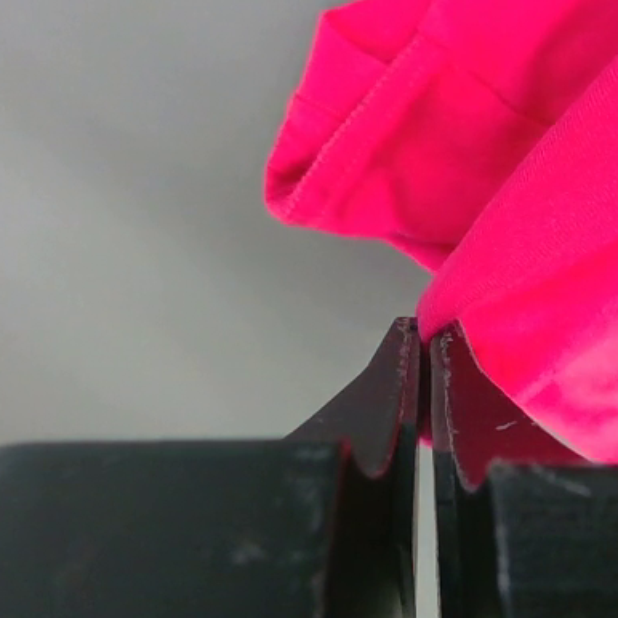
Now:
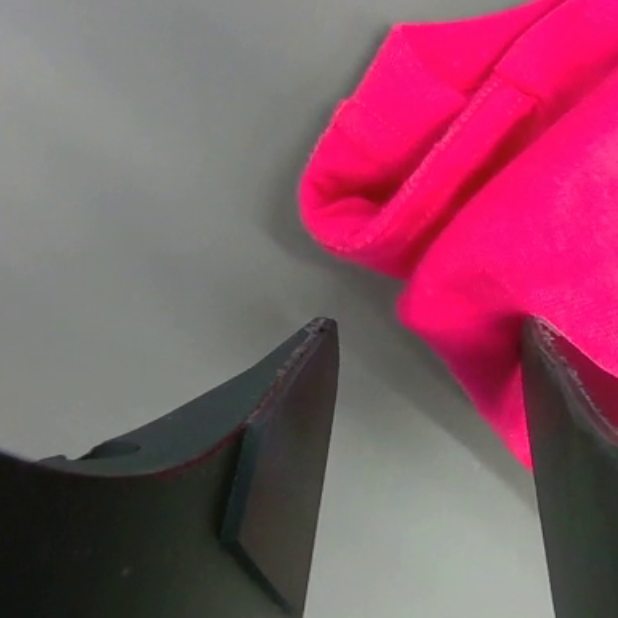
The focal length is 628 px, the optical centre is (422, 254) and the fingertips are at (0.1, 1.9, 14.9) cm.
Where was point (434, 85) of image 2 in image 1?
[362, 62]
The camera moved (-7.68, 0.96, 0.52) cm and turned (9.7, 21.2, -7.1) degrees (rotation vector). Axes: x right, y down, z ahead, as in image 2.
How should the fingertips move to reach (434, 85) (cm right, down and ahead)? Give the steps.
Same point in image 1: (362, 62)
Lens distortion: small
Corrected for the turn = (362, 62) rotated by (-9.7, -21.2, 7.1) degrees = (135, 139)
Parallax in x = 135 - 434 = -299 px
Pixels from centre = 135 - 422 = -287 px
Depth = (focal length · move right - pixels from centre · move ahead) / parallax = (628 · (-7.68) - (-287) · 0.52) / (-299) = (-4823.04 - (-149.24)) / (-299) = -4673.8 / (-299) = 15.6 cm
Right of the camera = (x - centre x) · depth / focal length = (434 - 422) · 15.6 / 628 = 0.3 cm
Down from the camera = (y - centre y) · depth / focal length = (85 - 254) · 15.6 / 628 = -4.2 cm
Offset = (right, down, depth) - fingertips = (0.3, -4.2, 15.6) - (0.1, 1.9, 14.9) = (0.2, -6.1, 0.7) cm
If I closed now, would that point be between the fingertips? no
